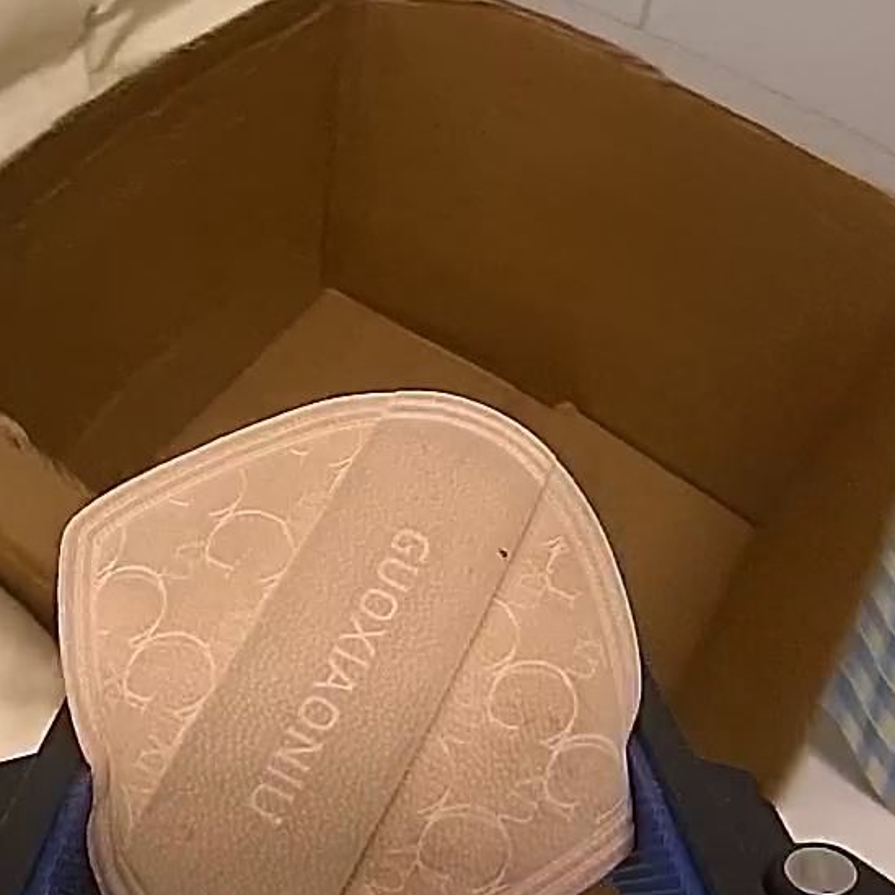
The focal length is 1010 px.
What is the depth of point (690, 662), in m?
0.46
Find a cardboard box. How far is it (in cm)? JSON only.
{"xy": [387, 178], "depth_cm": 51.3}
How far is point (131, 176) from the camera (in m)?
0.40
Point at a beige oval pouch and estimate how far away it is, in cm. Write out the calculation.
Location: (351, 643)
Opposite edges: (79, 738), (636, 654)
Size in the image = √((636 − 79)² + (738 − 654)²) = 563 px
Actual size ≈ 6.1 cm
Depth = focal length × actual size ÷ size in the image = 1010 × 6.1 ÷ 563 = 10.9 cm
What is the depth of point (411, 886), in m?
0.10
